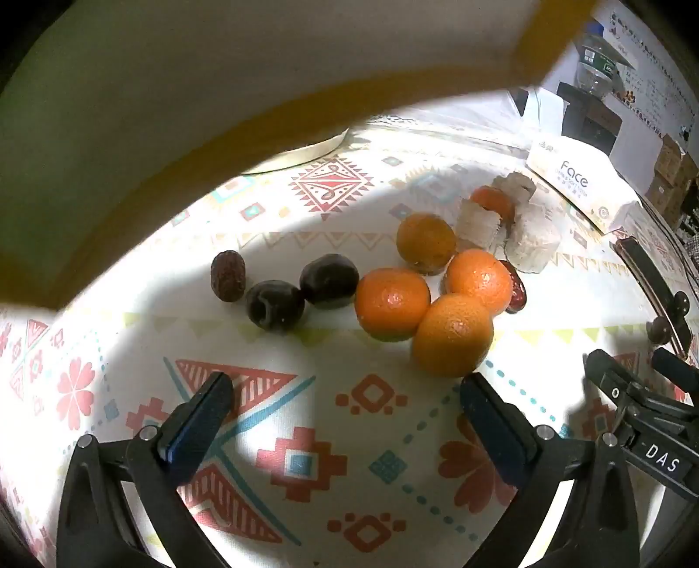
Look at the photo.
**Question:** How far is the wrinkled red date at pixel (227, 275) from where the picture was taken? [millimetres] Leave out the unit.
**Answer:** 132

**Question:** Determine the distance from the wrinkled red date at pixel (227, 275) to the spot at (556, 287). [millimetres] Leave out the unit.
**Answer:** 214

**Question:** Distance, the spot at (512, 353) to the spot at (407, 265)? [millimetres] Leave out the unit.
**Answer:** 80

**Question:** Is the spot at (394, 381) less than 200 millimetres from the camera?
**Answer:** Yes

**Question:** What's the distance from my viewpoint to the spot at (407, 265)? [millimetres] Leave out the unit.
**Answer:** 158

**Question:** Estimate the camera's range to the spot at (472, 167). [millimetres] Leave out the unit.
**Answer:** 247

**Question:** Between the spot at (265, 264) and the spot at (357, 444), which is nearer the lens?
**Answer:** spot at (357, 444)

